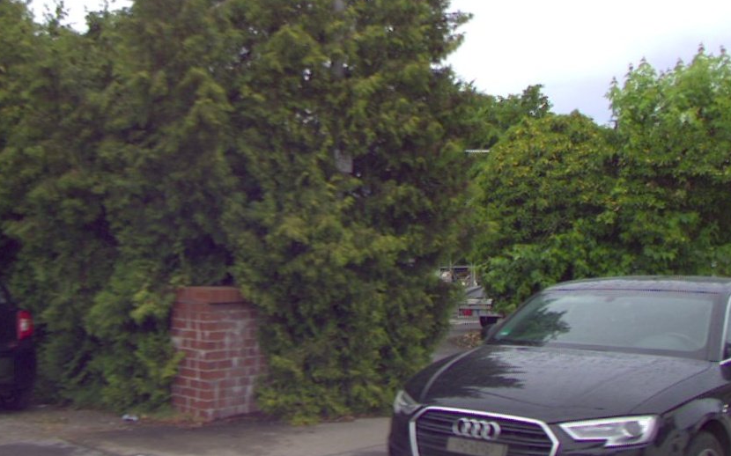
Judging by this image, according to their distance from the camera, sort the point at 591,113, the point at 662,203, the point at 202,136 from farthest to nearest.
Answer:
1. the point at 591,113
2. the point at 662,203
3. the point at 202,136

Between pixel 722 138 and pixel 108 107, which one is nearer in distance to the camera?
pixel 108 107

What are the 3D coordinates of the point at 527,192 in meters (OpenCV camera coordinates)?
(2.61, -0.57, 15.58)

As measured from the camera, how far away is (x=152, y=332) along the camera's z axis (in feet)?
25.7

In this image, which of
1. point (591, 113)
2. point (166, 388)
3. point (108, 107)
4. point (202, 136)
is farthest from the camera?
point (591, 113)

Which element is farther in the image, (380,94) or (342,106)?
(380,94)

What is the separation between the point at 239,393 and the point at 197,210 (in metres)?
1.63

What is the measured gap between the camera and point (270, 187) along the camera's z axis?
26.1 feet

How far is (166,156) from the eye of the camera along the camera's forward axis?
7739 mm

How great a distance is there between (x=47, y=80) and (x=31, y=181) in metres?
1.34

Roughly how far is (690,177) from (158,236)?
33.1 feet

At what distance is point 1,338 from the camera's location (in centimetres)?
789

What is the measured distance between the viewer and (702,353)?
219 inches

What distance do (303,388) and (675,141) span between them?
375 inches

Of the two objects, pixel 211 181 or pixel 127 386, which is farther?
pixel 127 386

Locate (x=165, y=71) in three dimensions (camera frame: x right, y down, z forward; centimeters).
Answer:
(-169, -128, 728)

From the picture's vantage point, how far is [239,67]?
7.75 meters

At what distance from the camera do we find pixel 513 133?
645 inches

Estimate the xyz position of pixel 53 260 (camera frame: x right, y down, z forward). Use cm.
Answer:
(-338, 33, 910)

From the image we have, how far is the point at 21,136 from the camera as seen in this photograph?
28.4 ft

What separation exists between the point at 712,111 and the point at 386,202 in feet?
30.4

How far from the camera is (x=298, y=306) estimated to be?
26.4 ft

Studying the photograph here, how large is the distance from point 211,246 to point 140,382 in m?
1.49
